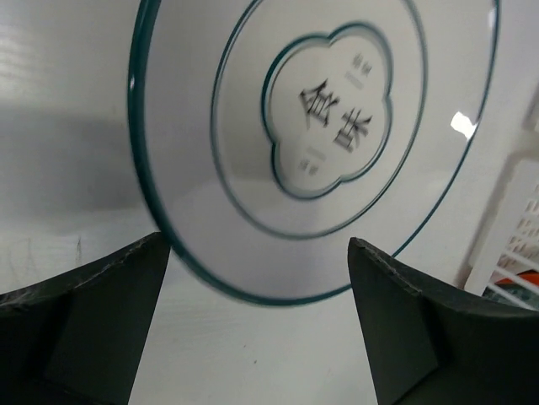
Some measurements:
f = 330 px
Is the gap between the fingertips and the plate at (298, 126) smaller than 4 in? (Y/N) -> Y.
